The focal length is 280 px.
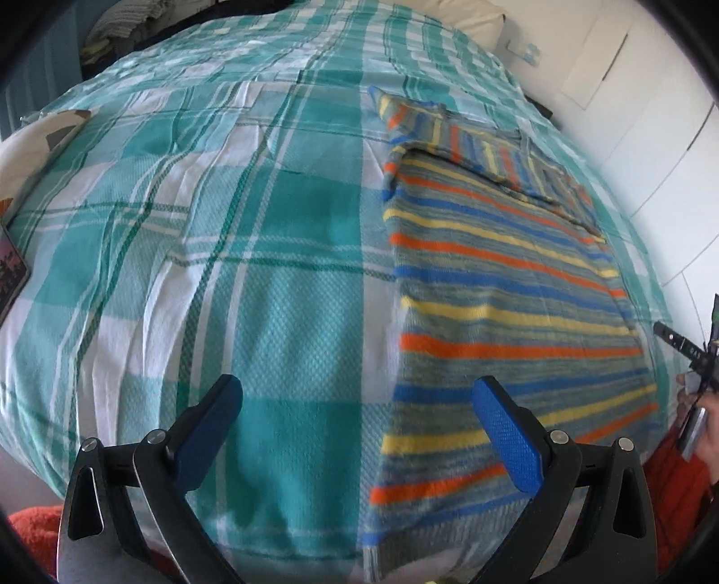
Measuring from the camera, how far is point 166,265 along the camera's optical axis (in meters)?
0.143

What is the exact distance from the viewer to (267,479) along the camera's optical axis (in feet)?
0.350

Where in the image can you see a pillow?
(27, 148)

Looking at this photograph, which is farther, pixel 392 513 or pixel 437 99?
pixel 437 99

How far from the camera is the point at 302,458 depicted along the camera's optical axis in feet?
0.377

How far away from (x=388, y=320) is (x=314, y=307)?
0.043 meters

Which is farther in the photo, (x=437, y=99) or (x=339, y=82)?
(x=437, y=99)

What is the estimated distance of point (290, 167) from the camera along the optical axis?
0.207 meters

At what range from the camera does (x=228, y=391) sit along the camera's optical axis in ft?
0.285

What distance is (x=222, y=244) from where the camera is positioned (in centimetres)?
15.9

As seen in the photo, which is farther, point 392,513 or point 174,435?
point 392,513

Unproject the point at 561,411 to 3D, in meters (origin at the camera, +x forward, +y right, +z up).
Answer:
(0.147, 0.150, -0.083)

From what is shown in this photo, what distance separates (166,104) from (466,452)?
46.3 centimetres

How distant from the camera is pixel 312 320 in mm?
149

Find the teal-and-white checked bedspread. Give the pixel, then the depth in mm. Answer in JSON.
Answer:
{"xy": [224, 251], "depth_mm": 157}

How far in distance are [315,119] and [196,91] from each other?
0.593ft

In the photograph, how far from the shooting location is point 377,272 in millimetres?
173

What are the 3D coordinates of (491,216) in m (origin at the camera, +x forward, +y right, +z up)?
(0.231, 0.129, 0.077)

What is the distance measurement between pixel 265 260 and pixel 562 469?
171 mm
